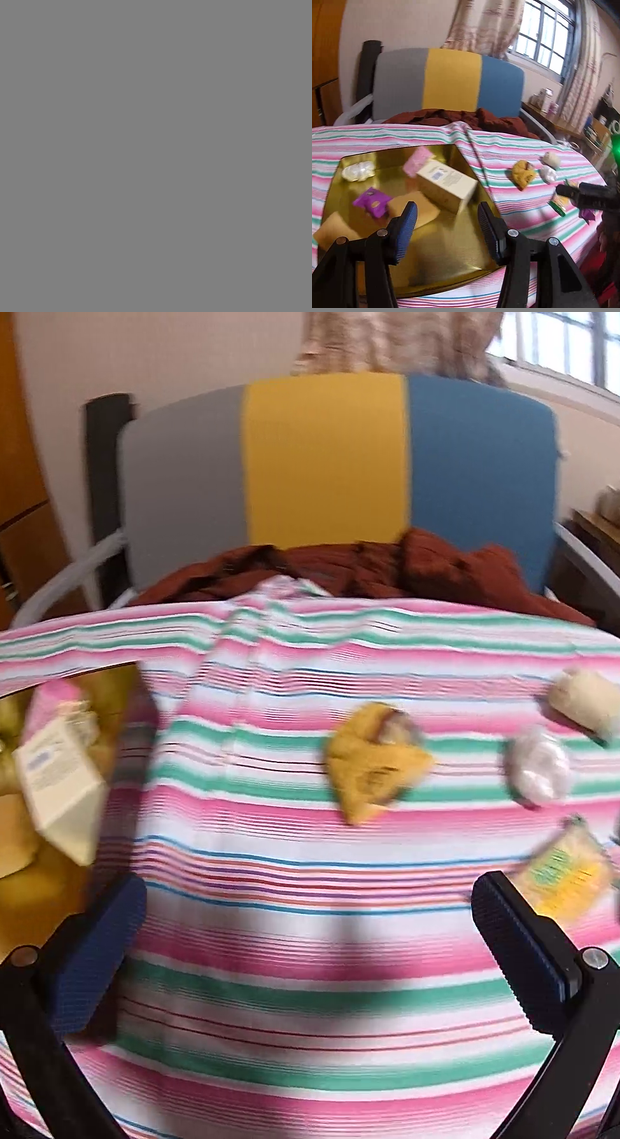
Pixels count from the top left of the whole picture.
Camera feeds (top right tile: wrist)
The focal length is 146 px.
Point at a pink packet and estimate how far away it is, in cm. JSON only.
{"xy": [418, 160], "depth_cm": 29.4}
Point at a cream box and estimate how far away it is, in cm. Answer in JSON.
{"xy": [447, 185], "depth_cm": 24.7}
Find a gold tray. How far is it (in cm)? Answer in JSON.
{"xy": [450, 249], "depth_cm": 21.5}
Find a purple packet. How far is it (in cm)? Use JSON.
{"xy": [372, 201], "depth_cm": 22.9}
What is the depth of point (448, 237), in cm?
23.0
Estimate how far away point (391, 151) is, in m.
0.32
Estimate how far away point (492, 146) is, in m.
0.48
